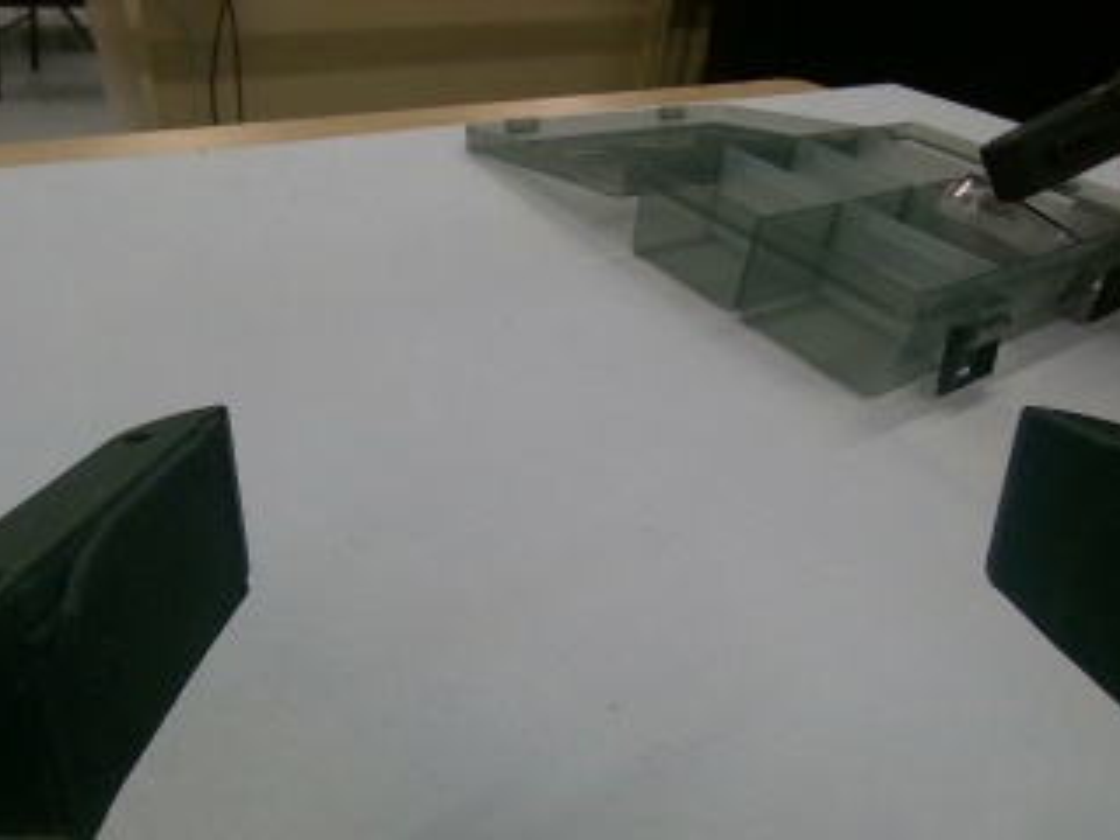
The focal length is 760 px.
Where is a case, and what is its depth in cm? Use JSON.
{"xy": [796, 183], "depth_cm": 30.5}
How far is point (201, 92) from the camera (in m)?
1.422
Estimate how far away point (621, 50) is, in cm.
182.1
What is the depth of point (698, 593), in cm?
18.0
